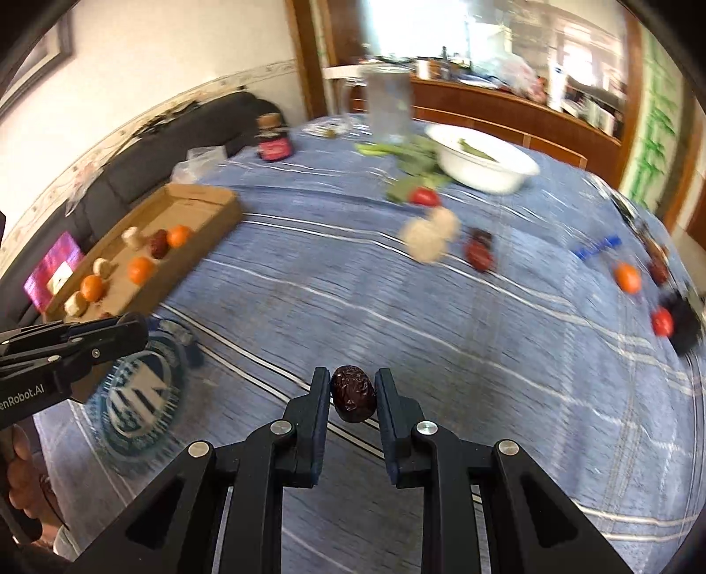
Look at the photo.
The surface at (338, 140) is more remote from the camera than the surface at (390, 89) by 5.7 inches.
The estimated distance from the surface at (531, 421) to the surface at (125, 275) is 17.6 inches.
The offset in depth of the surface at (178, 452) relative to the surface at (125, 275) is -4.9 inches.
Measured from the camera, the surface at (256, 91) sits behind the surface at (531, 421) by 38.3 inches.
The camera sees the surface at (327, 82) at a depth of 44.3 inches.
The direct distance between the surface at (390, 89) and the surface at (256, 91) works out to 52.0 inches.
